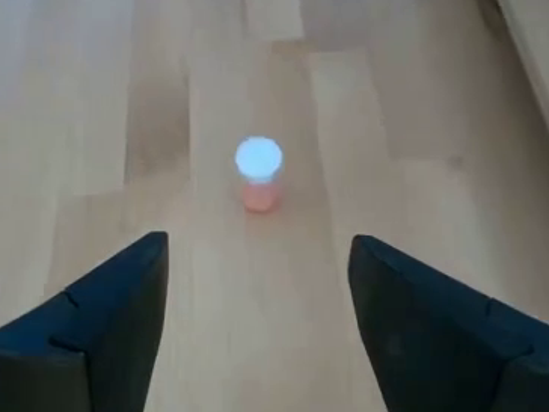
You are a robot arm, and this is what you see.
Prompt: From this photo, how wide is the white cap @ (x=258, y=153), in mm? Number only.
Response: 25

